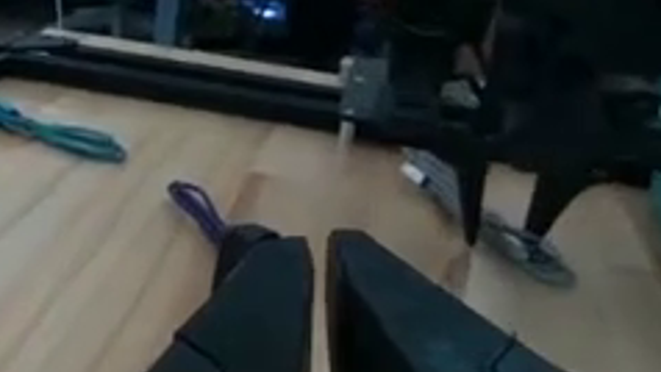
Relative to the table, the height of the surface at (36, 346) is 0 centimetres.
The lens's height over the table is 25 centimetres.
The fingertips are 20 centimetres off the table.
